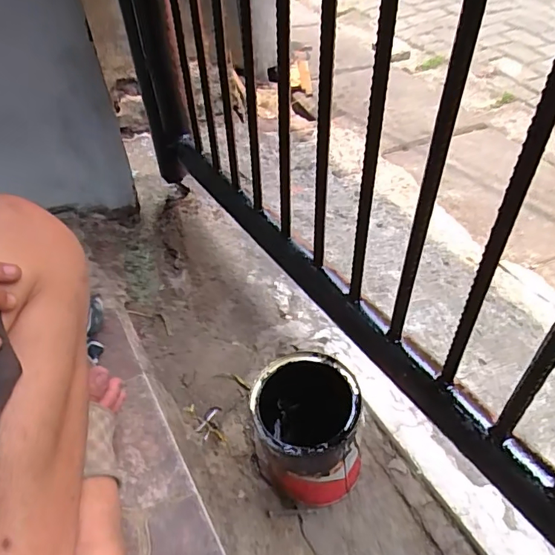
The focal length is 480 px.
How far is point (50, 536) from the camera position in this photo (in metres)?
0.335

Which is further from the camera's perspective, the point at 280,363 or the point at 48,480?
the point at 280,363

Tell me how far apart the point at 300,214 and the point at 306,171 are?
0.776 ft

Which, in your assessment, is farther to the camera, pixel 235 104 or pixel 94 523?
pixel 235 104

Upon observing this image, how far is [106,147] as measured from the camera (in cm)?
76.8

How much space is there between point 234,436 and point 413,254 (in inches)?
11.90

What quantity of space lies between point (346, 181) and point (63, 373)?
0.918 m

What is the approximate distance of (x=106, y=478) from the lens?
0.404 m

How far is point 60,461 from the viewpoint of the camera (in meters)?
0.352

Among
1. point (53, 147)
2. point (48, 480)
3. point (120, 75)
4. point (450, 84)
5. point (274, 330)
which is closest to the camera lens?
point (450, 84)

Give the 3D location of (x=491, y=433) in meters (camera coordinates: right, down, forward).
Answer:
(0.175, 0.128, 0.392)

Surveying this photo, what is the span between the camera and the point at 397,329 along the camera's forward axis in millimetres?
467

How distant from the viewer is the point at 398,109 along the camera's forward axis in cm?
179.9

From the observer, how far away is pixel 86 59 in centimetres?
67.8

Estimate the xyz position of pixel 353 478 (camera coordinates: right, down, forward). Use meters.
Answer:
(0.078, 0.204, 0.487)

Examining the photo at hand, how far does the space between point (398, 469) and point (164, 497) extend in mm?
242

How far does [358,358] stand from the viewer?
2.154 ft

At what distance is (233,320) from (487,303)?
485mm

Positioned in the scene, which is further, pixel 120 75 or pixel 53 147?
pixel 120 75

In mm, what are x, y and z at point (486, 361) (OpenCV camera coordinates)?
(319, 128, 729)

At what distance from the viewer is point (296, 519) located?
0.484m

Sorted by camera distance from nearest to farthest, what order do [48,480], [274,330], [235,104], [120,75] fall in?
[48,480], [274,330], [120,75], [235,104]

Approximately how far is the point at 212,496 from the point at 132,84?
127.8cm
